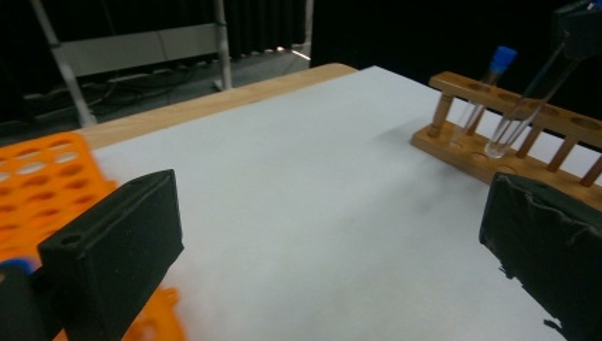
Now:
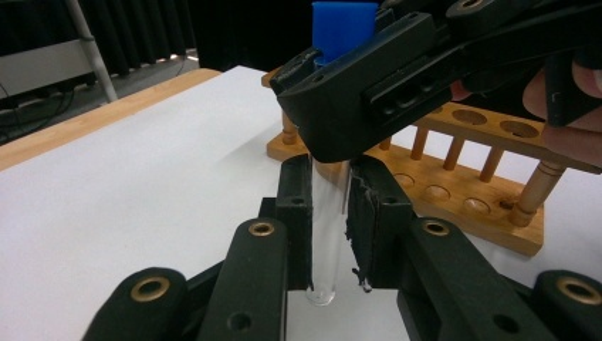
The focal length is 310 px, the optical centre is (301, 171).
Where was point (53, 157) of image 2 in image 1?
[242, 112]
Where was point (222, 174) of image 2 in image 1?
[373, 150]
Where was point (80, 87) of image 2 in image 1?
[200, 64]
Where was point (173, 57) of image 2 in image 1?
[280, 49]
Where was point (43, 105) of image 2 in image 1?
[170, 75]
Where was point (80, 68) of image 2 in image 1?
[209, 48]
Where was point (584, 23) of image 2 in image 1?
out of view
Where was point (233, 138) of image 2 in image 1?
[379, 125]
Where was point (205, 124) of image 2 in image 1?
[353, 109]
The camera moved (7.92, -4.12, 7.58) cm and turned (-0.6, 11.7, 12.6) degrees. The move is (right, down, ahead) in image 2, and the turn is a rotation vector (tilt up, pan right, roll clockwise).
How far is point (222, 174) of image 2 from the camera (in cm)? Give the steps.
Match in image 1: (373, 150)
Lens distortion: small
Corrected for the turn = (373, 150) rotated by (0.6, -11.7, -12.6) degrees = (303, 139)
Parallax in x = 303 - 222 = 81 px
Pixels from centre = 303 - 301 = 2 px
Depth = (focal length * move right - pixels from centre * move ahead) / parallax = (310 * 7.92 - 2 * 7.58) / 81 = (2455.2 - 15.16) / 81 = 2440.04 / 81 = 30.1 cm
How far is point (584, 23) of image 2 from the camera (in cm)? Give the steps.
Match in image 1: out of view, so can't triangulate
Estimated depth ≈ 7.0 cm
